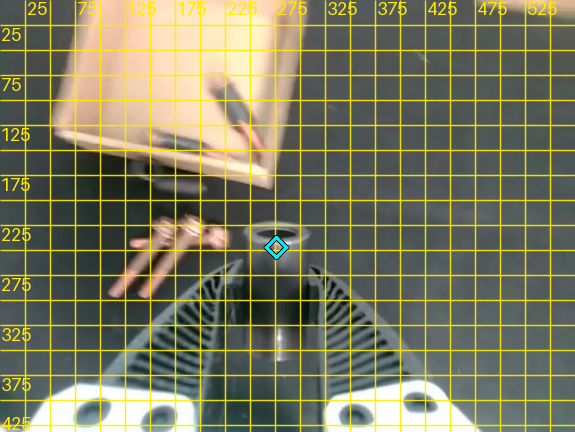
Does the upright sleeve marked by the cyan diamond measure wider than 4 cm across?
no

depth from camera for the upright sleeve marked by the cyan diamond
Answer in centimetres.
approximately 11.5 cm

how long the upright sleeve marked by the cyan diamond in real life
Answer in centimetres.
approximately 4.2 cm

